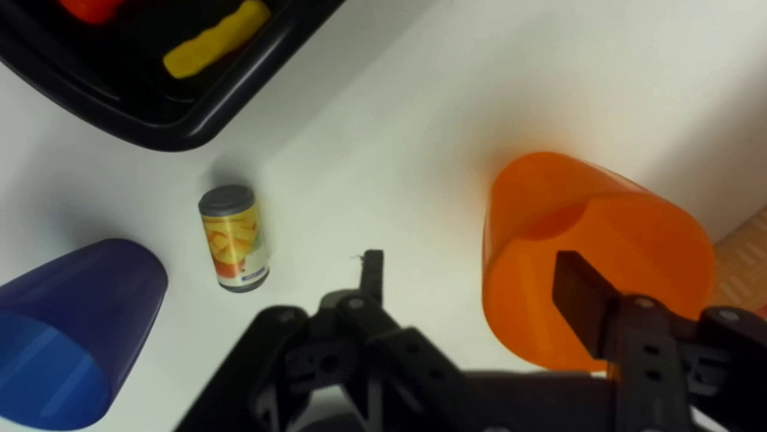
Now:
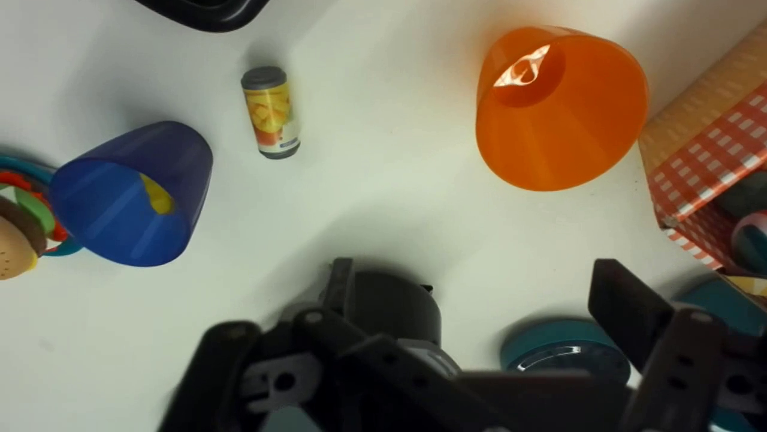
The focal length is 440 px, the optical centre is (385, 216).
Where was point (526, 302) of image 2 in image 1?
out of view
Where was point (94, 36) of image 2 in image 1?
[34, 147]
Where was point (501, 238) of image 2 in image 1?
hidden
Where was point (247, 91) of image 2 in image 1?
[205, 217]
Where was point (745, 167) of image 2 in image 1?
out of view
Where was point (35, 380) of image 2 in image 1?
out of view
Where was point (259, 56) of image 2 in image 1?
[224, 172]
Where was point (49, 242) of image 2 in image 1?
out of view
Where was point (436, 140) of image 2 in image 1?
[435, 269]
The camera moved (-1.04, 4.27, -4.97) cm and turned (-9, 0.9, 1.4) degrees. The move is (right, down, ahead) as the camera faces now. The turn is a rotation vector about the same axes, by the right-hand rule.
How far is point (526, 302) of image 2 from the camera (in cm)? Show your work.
Match in image 1: out of view, so can't triangulate
Depth by eye ~ 39.6 cm
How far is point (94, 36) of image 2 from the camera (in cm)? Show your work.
Match in image 1: (34, 147)
Lens distortion: small
Corrected for the turn = (34, 147) rotated by (9, -0.9, -1.4) degrees = (7, 82)
Parallax in x = 7 - 94 = -87 px
Pixels from centre = 7 - 385 = -378 px
Depth = (focal length * move right - pixels from centre * move ahead) / parallax = (440 * (-1.04) - (-378) * (-4.97)) / (-87) = (-457.6 - 1878.66) / (-87) = -2336.26 / (-87) = 26.9 cm
